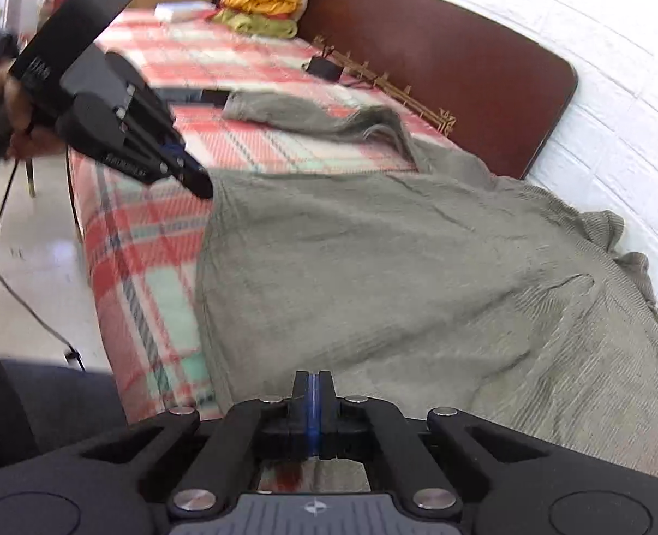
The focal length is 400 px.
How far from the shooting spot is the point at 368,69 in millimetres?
826

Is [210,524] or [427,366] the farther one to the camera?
[427,366]

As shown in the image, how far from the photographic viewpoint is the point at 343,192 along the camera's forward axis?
0.402 m

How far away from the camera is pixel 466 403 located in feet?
0.835

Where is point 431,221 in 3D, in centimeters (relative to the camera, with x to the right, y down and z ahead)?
(10.9, -5.0, 42.2)

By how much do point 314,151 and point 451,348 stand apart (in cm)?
28.4

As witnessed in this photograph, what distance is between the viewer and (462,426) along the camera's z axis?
0.270ft

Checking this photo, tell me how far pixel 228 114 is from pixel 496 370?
1.345 feet

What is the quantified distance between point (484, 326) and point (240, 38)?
0.857 meters

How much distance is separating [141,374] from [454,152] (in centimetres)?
48.0

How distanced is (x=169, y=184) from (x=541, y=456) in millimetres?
336

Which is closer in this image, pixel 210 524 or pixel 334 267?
pixel 210 524

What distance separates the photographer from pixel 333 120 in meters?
0.503

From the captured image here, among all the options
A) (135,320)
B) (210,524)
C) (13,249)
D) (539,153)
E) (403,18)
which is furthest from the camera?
(13,249)

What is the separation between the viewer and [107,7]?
0.584 feet

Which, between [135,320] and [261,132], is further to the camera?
[261,132]

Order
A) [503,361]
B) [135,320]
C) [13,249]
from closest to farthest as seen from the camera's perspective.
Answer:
[135,320], [503,361], [13,249]

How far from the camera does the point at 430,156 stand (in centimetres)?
51.3

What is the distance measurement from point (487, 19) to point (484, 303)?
548 millimetres

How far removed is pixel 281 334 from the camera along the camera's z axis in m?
0.248

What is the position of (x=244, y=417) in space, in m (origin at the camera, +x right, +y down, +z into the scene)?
(-0.019, 0.035, 0.087)

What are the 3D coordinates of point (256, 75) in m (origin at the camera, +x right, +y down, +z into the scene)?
(-0.124, -0.341, 0.655)

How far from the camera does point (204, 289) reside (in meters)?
0.258
